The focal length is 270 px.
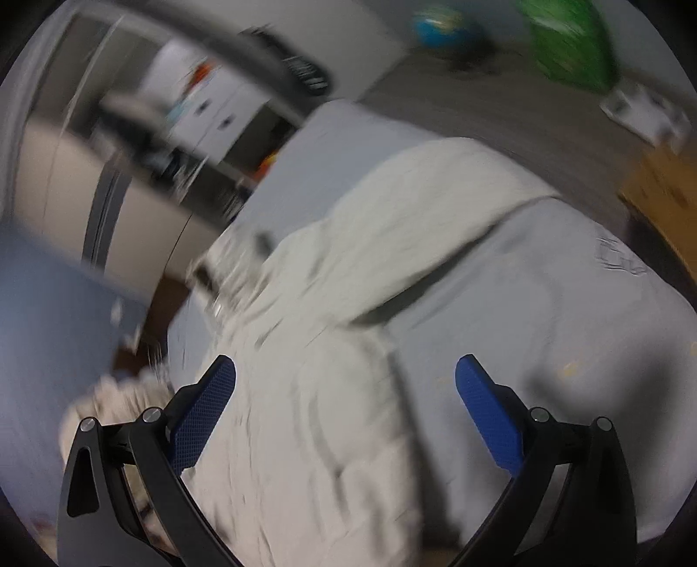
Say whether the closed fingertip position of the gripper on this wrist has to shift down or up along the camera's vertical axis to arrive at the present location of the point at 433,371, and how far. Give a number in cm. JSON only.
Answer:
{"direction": "down", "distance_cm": 3.9}

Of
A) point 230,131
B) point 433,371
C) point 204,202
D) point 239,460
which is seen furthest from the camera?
point 204,202

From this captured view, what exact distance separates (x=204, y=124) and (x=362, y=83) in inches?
46.61

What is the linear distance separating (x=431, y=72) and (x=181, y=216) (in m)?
1.81

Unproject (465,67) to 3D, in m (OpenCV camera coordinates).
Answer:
(0.610, -1.115, 0.938)

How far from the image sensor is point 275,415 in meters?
0.31

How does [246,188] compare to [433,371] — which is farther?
[246,188]

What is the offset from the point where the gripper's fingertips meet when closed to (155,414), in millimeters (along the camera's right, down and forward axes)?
(-62, 4, -67)

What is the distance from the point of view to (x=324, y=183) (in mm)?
544

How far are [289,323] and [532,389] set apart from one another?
0.31 metres

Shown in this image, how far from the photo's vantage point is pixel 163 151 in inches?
49.82

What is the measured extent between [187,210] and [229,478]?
5.346ft

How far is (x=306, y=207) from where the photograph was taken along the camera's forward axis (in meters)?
0.56

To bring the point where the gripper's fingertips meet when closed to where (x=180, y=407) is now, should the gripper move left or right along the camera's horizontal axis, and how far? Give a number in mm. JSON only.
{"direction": "left", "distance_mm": 56}

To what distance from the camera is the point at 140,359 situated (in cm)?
138.6

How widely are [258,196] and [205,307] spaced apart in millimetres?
502

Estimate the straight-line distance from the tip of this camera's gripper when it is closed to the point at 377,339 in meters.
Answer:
0.14

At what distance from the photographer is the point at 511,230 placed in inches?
8.27

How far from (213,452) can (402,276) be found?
0.48m

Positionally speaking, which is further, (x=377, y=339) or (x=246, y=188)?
(x=246, y=188)

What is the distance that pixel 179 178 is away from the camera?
4.694 feet

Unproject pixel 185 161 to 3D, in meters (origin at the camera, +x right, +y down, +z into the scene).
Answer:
(-1.051, -0.801, 1.381)

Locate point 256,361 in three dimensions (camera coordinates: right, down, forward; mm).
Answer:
(-148, 125, 411)

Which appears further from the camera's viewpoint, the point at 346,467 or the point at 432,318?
the point at 432,318

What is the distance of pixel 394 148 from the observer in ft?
1.35

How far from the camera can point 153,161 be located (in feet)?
4.18

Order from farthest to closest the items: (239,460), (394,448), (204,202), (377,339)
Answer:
(204,202), (239,460), (377,339), (394,448)
